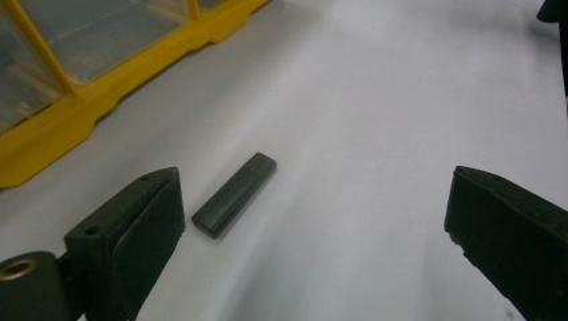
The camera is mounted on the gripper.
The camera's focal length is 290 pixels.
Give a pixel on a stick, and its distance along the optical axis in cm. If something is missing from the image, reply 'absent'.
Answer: (235, 194), 17.2cm
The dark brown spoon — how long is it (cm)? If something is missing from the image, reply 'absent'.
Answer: absent
